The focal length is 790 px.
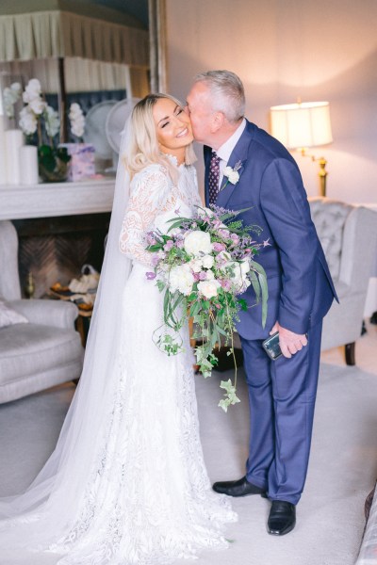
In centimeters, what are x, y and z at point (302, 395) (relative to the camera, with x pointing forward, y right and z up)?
(349, 50, -49)

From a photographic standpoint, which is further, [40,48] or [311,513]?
[40,48]

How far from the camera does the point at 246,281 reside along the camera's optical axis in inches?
119

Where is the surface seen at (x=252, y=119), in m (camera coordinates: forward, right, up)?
(7.25, 0.58, 1.49)

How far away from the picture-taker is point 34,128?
20.7 feet

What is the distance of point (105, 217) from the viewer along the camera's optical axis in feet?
22.7

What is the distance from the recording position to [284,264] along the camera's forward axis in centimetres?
320

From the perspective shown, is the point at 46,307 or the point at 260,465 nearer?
the point at 260,465

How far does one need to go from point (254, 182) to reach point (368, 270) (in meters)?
2.79

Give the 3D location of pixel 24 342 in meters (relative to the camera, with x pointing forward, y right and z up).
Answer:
(4.92, -1.02, -0.37)

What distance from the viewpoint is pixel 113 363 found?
3.46m

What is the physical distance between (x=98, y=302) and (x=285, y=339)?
2.79 feet

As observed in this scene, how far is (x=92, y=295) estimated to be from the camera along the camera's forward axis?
609 cm

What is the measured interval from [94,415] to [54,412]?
5.54 ft

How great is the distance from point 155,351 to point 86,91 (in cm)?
367

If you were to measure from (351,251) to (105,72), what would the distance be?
2.54 m

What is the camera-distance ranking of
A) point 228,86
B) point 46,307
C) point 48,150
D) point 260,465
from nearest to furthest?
1. point 228,86
2. point 260,465
3. point 46,307
4. point 48,150

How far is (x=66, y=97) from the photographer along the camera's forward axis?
644 cm

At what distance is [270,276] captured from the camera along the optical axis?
335cm

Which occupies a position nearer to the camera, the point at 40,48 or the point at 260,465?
the point at 260,465

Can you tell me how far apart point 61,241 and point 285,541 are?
3999 mm

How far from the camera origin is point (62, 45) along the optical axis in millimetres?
6344

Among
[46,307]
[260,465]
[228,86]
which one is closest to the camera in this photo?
[228,86]
